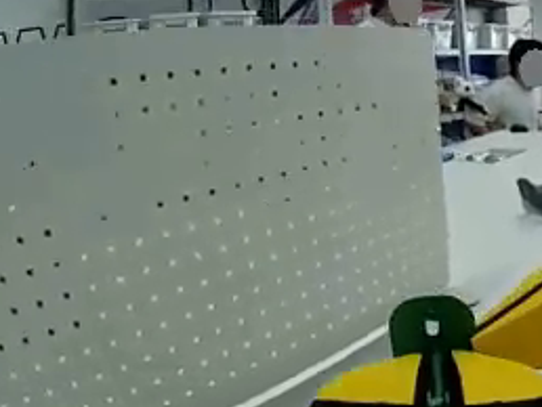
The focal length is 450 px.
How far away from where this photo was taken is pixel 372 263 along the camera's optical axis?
0.51 metres

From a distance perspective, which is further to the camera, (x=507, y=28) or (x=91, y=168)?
(x=507, y=28)

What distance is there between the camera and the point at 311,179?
0.45m

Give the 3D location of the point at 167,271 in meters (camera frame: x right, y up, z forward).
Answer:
(-0.094, -0.060, 0.384)

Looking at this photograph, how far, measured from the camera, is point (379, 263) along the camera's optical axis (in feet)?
1.70

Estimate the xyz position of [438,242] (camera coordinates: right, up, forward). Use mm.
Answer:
(223, -56, 572)

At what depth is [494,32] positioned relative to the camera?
355.9 centimetres

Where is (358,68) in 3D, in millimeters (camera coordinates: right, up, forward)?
(91, 146, 458)

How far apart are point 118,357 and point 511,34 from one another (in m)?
4.57

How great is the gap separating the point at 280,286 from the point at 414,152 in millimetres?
237

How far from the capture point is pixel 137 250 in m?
0.37

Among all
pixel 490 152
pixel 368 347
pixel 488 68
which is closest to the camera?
pixel 368 347

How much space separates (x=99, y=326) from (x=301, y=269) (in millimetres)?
214

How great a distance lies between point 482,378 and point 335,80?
1.307ft

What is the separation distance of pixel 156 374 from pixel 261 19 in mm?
2982

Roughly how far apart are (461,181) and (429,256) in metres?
0.69

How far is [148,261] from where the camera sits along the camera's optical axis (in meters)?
0.37

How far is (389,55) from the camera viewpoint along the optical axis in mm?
479

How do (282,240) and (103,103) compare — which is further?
(282,240)

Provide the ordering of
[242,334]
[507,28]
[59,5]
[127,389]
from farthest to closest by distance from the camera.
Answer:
1. [507,28]
2. [59,5]
3. [242,334]
4. [127,389]

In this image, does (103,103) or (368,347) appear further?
(368,347)

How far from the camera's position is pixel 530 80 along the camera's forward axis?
84.56 inches

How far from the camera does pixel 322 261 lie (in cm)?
47.1
